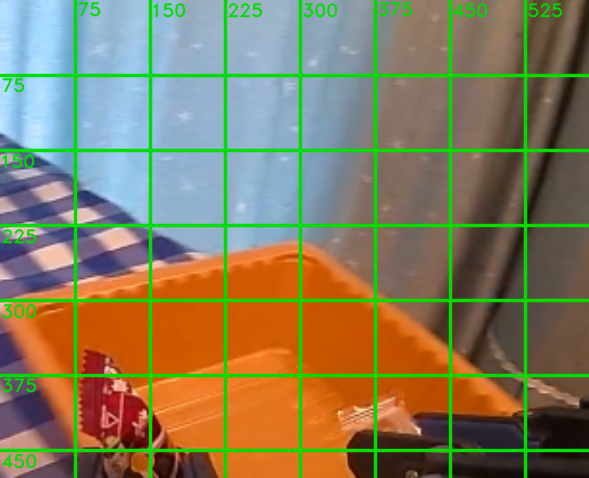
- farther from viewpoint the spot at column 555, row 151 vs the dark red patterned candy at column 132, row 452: spot at column 555, row 151
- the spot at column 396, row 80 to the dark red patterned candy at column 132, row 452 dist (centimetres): 109.0
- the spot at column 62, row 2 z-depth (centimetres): 77.1
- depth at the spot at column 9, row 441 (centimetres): 31.1
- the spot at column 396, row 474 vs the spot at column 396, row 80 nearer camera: spot at column 396, row 474
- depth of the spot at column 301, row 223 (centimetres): 118.1
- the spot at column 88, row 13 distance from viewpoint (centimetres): 78.6
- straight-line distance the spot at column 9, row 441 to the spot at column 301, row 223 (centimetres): 89.7
